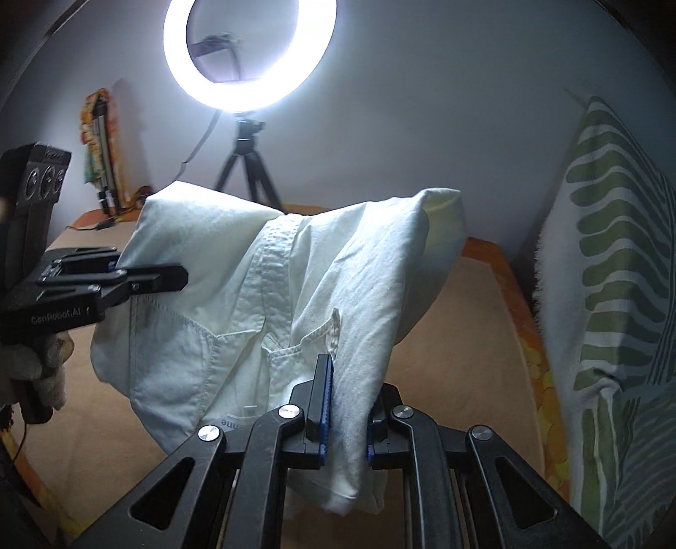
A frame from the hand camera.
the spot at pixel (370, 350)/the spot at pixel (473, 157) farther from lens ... the spot at pixel (473, 157)
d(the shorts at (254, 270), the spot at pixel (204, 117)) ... 40.1 cm
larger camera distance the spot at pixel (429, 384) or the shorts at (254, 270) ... the spot at pixel (429, 384)
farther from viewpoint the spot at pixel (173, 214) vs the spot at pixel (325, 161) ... the spot at pixel (325, 161)
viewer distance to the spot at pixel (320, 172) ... 43.0 cm
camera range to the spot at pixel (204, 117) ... 34.7 cm
